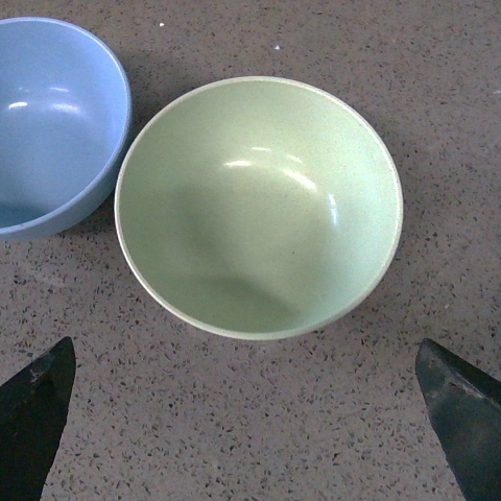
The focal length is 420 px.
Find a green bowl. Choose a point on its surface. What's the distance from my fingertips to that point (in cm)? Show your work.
Where the fingertips would meet: pixel (234, 349), depth ≈ 10.0 cm
Green bowl: pixel (260, 200), depth ≈ 25.0 cm
Forward = object depth - fingertip depth = 25.0 - 10.0 = 15.0 cm
Right of the fingertips ≈ 2.7 cm
Down from the fingertips ≈ -5.5 cm
Distance = √(forward² + right² + down²) = √(15.0² + 2.7² + (-5.5)²) = 16.2 cm
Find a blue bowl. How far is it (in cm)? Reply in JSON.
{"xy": [7, 129], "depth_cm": 27.0}
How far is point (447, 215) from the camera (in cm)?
24.4
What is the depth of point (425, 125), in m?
0.263
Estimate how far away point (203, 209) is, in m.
0.252
